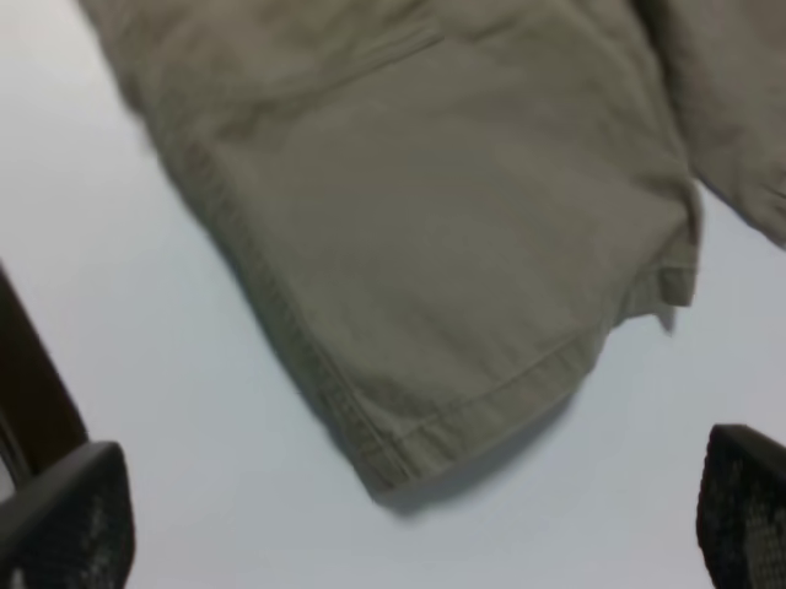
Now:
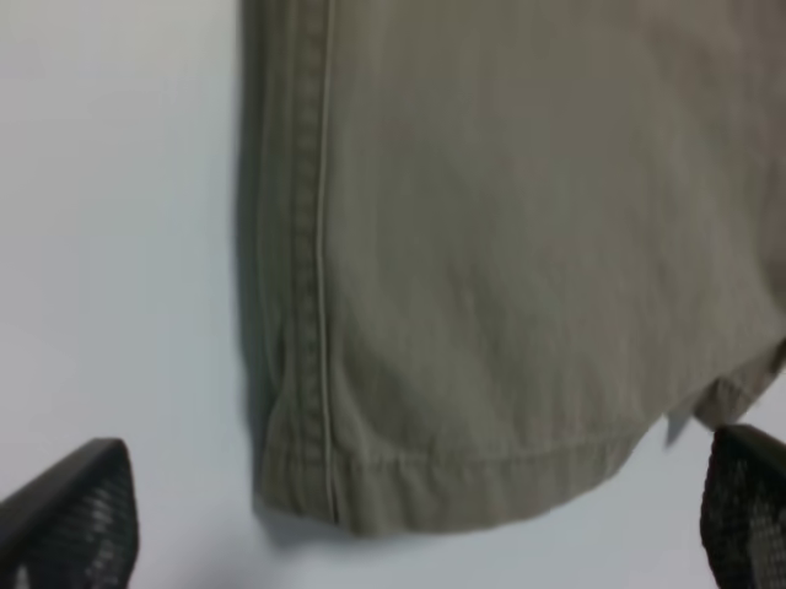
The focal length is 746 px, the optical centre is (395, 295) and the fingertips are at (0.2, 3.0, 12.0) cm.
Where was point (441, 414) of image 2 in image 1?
[431, 385]
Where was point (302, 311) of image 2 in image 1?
[320, 373]
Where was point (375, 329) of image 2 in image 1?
[365, 361]
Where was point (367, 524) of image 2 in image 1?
[422, 468]
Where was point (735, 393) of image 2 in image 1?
[678, 272]
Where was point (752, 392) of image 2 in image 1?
[689, 264]
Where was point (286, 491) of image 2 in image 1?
[377, 477]
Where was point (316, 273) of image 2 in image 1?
[314, 351]
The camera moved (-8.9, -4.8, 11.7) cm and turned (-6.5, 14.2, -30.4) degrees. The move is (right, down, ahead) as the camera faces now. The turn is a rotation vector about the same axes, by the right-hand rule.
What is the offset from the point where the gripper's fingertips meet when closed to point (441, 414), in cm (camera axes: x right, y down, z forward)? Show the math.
In image 1: (431, 385)
Lens distortion: small
Corrected for the turn = (431, 385) rotated by (6.5, -14.2, 30.4) degrees = (223, 262)
Disparity in x = 223 - 441 = -218 px
Pixels from centre = 223 - 395 = -172 px
Depth = (focal length · move right - pixels from centre · move ahead) / disparity = (746 · (-8.9) - (-172) · 11.7) / (-218) = (-6639.4 - (-2012.4)) / (-218) = -4627 / (-218) = 21.2 cm
Right of the camera = (x - centre x) · depth / focal length = (441 - 395) · 21.2 / 746 = 1.3 cm
Down from the camera = (y - centre y) · depth / focal length = (414 - 295) · 21.2 / 746 = 3.4 cm
From the fingertips = (right, down, depth) - fingertips = (1.3, 3.4, 21.2) - (0.2, 3.0, 12.0) = (1.1, 0.4, 9.2) cm
Would closing now pinch that exact spot? no
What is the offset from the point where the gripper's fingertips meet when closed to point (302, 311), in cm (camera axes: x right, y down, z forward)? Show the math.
In image 1: (320, 373)
Lens distortion: small
Corrected for the turn = (320, 373) rotated by (6.5, -14.2, 30.4) degrees = (124, 192)
Disparity in x = 124 - 302 = -178 px
Pixels from centre = 124 - 395 = -271 px
Depth = (focal length · move right - pixels from centre · move ahead) / disparity = (746 · (-8.9) - (-271) · 11.7) / (-178) = (-6639.4 - (-3170.7)) / (-178) = -3468.7 / (-178) = 19.5 cm
Right of the camera = (x - centre x) · depth / focal length = (302 - 395) · 19.5 / 746 = -2.4 cm
Down from the camera = (y - centre y) · depth / focal length = (311 - 295) · 19.5 / 746 = 0.4 cm
From the fingertips = (right, down, depth) - fingertips = (-2.4, 0.4, 19.5) - (0.2, 3.0, 12.0) = (-2.6, -2.6, 7.5) cm
Would closing now pinch that exact spot? no
